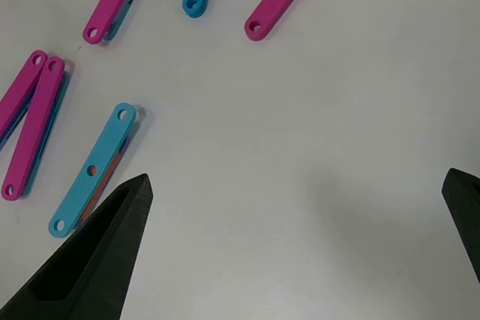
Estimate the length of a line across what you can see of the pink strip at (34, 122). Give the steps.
Physical span ≈ 12.8 cm
Opposite edges: (9, 200), (57, 57)
Span in the image = √((57 - 9)² + (200 - 57)²) = 151 px
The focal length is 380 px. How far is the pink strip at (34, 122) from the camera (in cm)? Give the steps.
Distance from the camera = focal length × physical span / span in the image = 380 × 12.8 / 151 = 32.2 cm
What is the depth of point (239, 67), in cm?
29.1
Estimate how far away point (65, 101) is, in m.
0.331
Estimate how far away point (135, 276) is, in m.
0.285
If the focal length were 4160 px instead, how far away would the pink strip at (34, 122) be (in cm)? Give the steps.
Distance from the camera = focal length × physical span / span in the image = 4160 × 12.8 / 151 = 352.6 cm
